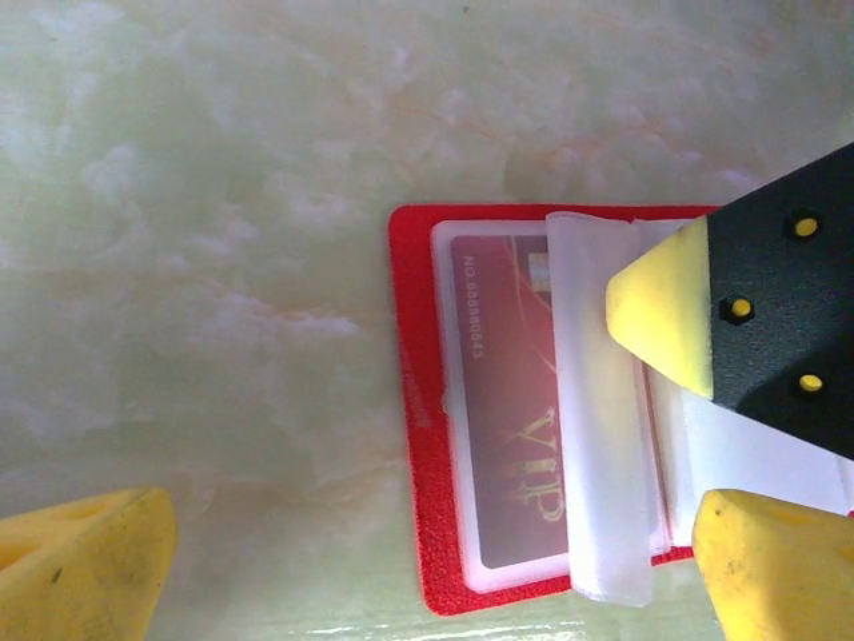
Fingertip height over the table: 1.7 inches
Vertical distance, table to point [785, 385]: 2.6 inches
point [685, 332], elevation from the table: 2.1 inches
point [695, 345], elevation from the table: 2.1 inches
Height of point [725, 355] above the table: 2.3 inches
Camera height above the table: 5.4 inches
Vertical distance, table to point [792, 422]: 2.5 inches
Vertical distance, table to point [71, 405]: 0.0 inches
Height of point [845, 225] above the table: 3.0 inches
